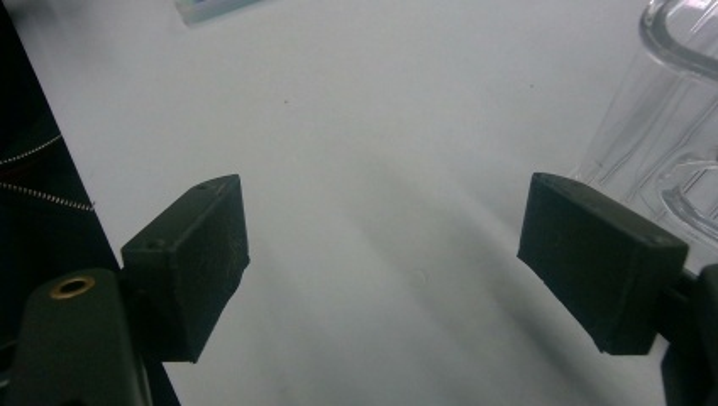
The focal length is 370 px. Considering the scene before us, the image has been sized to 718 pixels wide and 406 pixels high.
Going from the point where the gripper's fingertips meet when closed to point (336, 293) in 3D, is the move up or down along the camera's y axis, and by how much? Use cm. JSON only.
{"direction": "down", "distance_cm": 2.8}

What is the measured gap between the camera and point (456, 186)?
14.0cm

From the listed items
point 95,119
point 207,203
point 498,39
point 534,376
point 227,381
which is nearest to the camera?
point 207,203

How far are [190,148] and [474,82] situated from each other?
143 millimetres

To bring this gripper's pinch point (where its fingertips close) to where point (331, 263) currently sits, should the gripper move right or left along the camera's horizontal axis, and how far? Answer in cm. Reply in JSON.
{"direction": "left", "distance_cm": 1.9}

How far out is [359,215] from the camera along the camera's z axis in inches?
5.81

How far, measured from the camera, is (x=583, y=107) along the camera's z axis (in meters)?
0.137

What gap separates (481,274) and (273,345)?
0.265 feet

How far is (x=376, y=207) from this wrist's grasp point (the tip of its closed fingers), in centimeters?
3.5

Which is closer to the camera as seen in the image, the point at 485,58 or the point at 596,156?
the point at 596,156

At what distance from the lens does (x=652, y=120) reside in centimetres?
12.7

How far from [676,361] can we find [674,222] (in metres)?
0.070

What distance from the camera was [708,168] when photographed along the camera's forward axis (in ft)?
0.379

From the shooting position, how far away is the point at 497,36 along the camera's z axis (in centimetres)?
16.0

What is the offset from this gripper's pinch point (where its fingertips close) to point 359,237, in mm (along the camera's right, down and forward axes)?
(-8, 7, 32)

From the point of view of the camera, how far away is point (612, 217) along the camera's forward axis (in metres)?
0.071

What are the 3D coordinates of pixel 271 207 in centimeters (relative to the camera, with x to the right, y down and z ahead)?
(-3.8, 0.2, 16.2)

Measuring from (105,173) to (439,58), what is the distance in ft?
0.620

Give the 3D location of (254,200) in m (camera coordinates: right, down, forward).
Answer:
(-0.047, -0.001, 0.166)

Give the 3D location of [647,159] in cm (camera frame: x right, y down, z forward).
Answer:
(9.7, -1.4, 12.2)

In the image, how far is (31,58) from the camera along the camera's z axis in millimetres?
283

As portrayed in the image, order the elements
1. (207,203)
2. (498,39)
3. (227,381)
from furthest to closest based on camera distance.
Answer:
(498,39) → (227,381) → (207,203)

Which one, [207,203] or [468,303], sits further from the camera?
[468,303]

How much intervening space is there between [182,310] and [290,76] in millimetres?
146

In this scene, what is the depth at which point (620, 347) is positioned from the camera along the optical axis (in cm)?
7.1
